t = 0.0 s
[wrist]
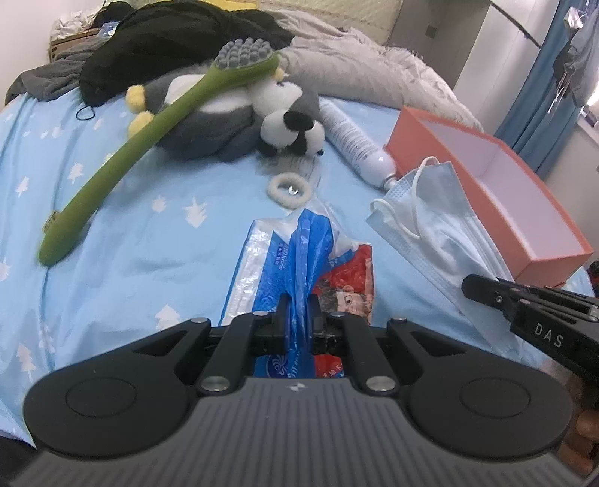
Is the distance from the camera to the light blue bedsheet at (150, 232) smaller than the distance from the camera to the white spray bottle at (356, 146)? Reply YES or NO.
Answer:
YES
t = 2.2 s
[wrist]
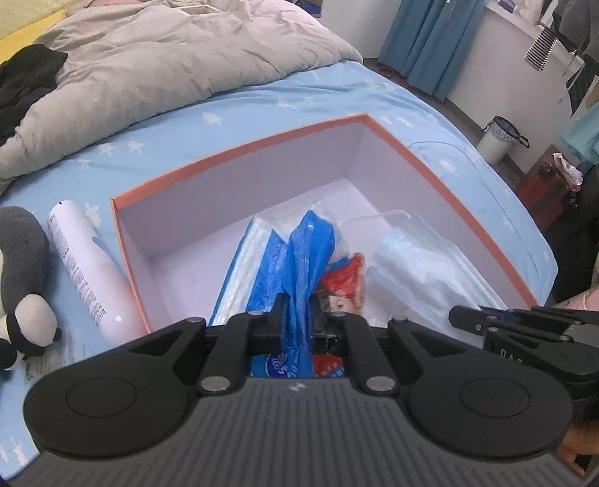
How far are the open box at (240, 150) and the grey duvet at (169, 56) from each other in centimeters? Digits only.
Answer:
31.5
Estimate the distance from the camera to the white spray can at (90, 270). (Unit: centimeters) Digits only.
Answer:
22.9
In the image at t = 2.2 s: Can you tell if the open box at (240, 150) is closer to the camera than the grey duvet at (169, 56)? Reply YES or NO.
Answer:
YES
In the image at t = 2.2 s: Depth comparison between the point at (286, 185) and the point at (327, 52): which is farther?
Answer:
point at (327, 52)
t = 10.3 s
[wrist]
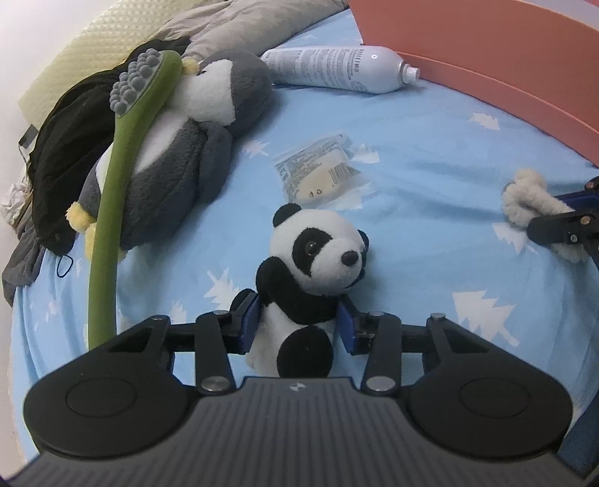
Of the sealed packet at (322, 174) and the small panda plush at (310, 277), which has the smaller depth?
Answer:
small panda plush
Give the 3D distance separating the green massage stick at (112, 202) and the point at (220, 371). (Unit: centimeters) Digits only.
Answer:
21.8
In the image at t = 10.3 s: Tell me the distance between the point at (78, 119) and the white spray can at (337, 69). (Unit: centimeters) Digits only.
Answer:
44.5
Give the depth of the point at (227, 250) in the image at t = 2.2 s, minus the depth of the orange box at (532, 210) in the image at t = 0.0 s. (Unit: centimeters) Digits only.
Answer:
-11.3
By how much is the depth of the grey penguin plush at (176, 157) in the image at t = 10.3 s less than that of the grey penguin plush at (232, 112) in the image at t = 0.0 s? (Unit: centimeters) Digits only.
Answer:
11.3
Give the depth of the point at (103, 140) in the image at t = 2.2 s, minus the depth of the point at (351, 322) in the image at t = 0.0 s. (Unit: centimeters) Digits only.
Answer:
27.9
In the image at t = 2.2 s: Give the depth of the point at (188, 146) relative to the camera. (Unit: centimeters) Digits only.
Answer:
39.4
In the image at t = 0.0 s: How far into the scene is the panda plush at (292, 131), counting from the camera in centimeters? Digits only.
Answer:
36.2
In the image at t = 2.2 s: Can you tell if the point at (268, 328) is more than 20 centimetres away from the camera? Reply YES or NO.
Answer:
NO
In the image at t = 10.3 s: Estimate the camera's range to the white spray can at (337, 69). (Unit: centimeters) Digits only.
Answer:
28.5
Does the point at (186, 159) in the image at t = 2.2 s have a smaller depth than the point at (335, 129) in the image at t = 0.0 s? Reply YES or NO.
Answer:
YES
